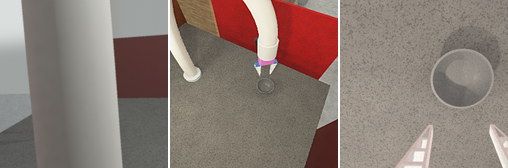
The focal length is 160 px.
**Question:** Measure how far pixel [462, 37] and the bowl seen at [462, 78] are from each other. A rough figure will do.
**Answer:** 0.06 m

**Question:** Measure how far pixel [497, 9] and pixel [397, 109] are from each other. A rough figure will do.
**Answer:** 0.22 m

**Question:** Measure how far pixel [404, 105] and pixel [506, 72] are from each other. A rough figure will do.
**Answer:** 0.18 m

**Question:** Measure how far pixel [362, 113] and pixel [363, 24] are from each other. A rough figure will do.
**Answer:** 0.15 m

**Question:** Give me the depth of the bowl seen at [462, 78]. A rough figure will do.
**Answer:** 0.25 m

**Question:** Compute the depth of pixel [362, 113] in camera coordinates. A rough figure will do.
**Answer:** 0.29 m

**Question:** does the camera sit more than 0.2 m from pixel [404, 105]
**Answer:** yes

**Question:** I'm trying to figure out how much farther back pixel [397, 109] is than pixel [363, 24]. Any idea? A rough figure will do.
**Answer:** 0.04 m

